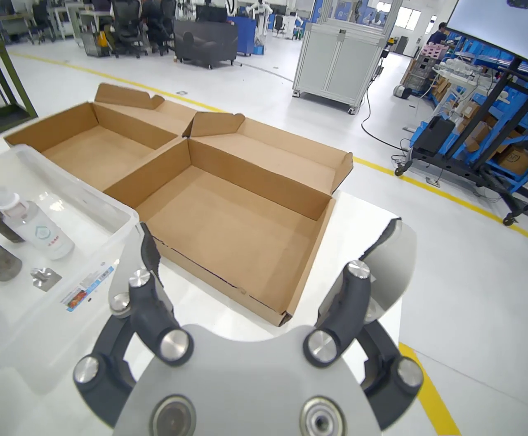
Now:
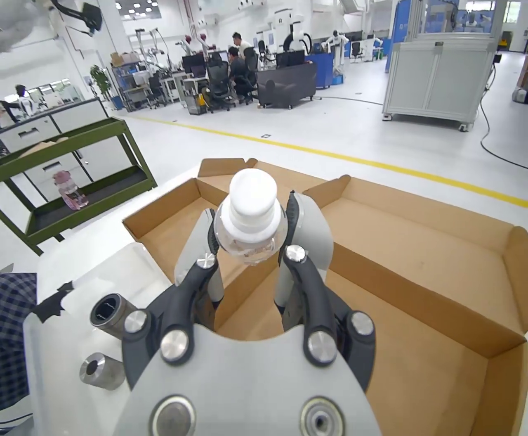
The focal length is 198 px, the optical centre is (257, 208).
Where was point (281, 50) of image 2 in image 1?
[202, 2]
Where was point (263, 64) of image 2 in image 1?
[182, 13]
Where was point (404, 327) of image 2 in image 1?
[266, 206]
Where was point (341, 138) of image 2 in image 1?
[257, 106]
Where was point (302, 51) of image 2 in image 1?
[224, 9]
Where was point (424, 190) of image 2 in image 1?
hidden
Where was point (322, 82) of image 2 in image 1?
[243, 49]
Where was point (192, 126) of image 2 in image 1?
[91, 70]
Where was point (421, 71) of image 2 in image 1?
[326, 55]
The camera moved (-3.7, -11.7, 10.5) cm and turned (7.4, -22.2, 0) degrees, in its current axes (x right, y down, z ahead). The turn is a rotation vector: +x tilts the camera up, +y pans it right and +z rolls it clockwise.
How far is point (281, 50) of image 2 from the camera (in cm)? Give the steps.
Same point in image 1: (202, 2)
Lens distortion: too large to triangulate
Estimated depth: about 317.1 cm
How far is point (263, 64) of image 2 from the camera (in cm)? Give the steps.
Same point in image 1: (182, 13)
Lens distortion: too large to triangulate
Estimated depth: about 376.1 cm
